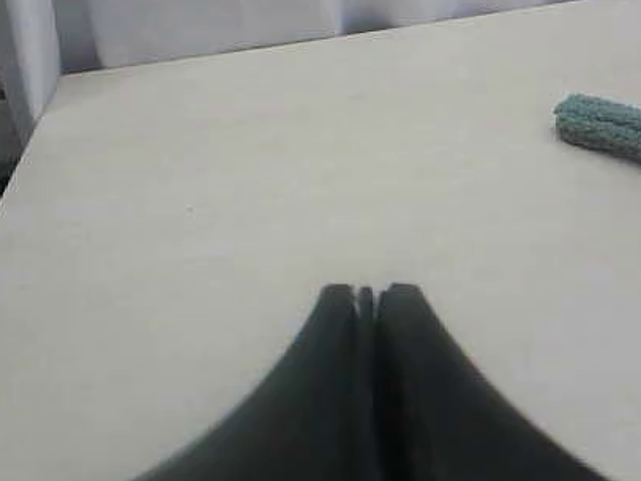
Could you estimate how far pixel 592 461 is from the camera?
309mm

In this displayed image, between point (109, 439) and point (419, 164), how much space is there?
242mm

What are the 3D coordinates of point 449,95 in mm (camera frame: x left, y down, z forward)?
(-94, -106, 556)

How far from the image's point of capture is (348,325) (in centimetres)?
10.4

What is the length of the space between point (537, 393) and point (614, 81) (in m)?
0.292

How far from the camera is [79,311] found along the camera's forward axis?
437mm

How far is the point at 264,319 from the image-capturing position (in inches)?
15.85

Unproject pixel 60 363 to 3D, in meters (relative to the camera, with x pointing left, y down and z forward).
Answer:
(0.128, 0.060, 0.407)

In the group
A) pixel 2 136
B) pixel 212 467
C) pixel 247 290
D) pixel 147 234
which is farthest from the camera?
pixel 2 136

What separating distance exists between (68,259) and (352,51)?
294mm

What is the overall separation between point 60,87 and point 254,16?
175 mm

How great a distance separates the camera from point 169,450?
0.353 meters

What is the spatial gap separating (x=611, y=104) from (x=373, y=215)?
0.163 m

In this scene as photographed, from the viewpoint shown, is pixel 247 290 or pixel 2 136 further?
pixel 2 136

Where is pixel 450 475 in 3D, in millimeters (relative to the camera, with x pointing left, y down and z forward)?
(-11, 20, 69)

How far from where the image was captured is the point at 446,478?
0.224 feet

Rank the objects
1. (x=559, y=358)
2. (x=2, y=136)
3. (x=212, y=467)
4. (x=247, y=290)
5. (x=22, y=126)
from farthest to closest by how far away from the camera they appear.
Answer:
(x=2, y=136) → (x=22, y=126) → (x=247, y=290) → (x=559, y=358) → (x=212, y=467)

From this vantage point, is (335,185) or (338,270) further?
(335,185)

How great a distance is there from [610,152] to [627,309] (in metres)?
0.134

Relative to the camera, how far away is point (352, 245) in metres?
0.436

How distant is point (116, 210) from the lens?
1.677 ft

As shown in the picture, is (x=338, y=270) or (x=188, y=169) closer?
(x=338, y=270)

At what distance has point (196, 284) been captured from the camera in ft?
1.434
